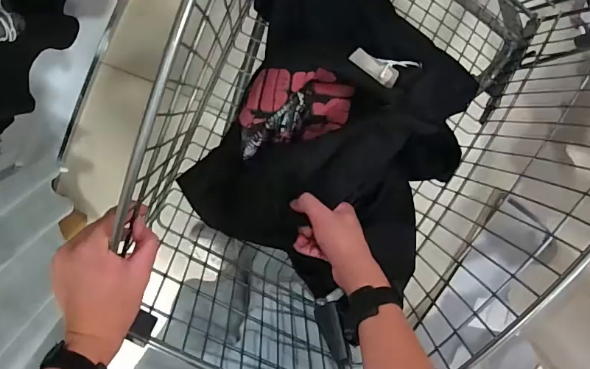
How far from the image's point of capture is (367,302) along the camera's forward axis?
1.502 feet

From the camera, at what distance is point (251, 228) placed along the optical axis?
59.8 centimetres

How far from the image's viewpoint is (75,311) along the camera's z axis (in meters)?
0.350

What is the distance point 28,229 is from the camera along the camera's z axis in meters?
0.735

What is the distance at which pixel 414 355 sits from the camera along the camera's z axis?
0.394 m

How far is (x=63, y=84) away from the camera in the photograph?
3.320ft

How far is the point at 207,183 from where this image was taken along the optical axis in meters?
0.618

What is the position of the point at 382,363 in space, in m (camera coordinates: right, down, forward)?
(0.089, 0.166, 0.406)

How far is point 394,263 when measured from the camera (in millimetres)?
610

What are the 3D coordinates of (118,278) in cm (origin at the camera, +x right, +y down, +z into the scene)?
(-15.0, 7.9, 36.0)

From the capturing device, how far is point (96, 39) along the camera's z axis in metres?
1.007

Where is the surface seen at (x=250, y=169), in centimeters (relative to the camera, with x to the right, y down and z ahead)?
(-5.6, -1.9, 58.4)
